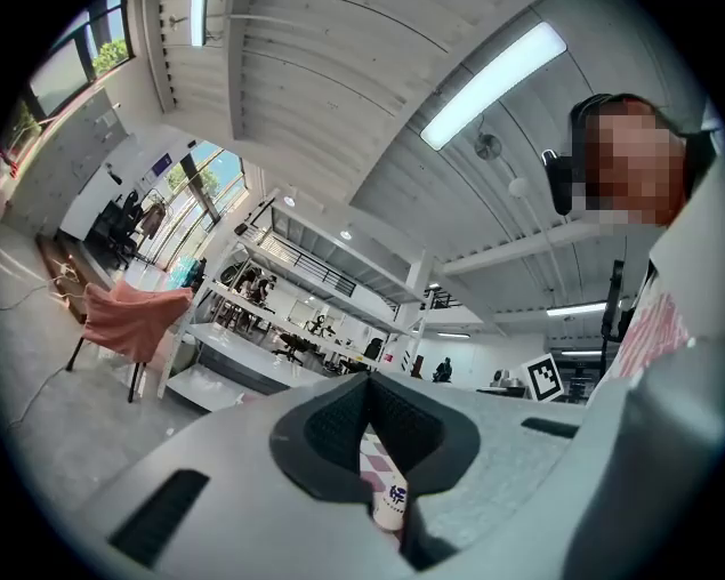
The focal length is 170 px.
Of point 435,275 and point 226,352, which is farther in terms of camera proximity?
point 435,275

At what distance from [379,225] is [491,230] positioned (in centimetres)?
154.8

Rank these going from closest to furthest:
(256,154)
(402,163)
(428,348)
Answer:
(402,163), (256,154), (428,348)

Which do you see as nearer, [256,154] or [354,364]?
[256,154]

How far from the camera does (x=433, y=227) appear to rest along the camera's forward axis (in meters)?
2.296

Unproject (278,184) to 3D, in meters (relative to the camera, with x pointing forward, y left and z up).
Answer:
(5.776, 3.329, 4.150)

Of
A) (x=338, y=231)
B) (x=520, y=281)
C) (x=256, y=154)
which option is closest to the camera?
(x=256, y=154)

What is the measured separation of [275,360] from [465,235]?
2804 millimetres

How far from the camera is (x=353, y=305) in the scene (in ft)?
5.169

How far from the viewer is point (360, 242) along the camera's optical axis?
24.074ft

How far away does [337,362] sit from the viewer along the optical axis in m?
4.831

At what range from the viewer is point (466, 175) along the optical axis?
4.665ft

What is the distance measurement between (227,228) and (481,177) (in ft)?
26.382

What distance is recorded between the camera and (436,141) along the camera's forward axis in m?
0.993

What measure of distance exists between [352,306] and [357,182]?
145.7 cm

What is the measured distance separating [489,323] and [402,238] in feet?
9.755

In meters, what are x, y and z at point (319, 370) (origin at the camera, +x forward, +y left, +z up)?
(3.754, 1.009, -1.876)

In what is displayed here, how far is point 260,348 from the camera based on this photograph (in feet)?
5.489

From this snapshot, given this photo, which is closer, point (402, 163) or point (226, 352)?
point (226, 352)

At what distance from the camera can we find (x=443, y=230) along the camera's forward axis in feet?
7.388

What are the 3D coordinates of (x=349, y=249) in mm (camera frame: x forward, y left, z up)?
(1631, 121, 391)

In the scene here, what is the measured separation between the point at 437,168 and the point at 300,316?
24.020 feet

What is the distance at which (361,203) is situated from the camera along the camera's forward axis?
2412 mm
